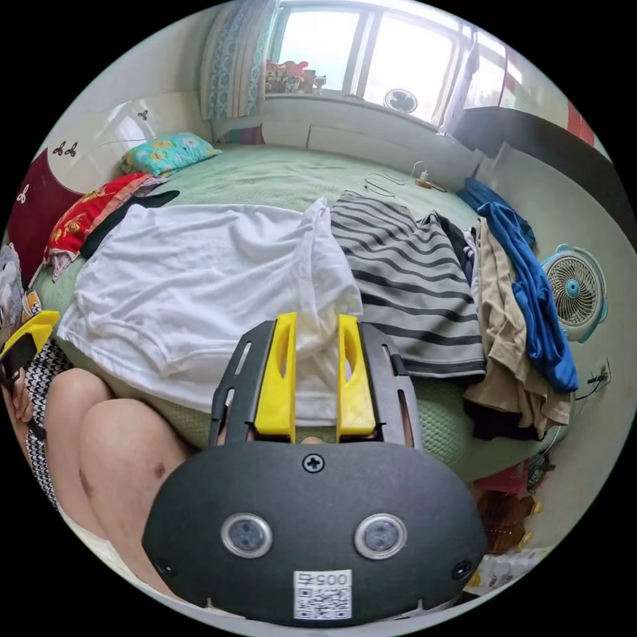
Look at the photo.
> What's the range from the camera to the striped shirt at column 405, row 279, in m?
0.213 meters.
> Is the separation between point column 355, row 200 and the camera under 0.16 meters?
No.
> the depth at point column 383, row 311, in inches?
7.5 inches.
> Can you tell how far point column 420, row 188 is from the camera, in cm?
71.5 centimeters.
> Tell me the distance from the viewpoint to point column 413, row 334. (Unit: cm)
17.6 centimeters.
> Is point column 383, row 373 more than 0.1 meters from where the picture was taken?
No.
